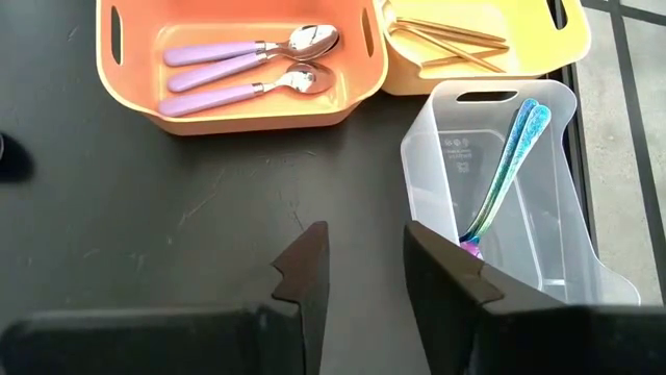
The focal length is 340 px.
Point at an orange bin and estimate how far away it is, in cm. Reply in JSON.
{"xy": [160, 25], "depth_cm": 31.1}
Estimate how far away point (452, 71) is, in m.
0.364
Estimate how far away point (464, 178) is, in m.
0.335
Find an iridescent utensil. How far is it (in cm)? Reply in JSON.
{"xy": [533, 119], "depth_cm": 30.4}
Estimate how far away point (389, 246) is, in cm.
30.8
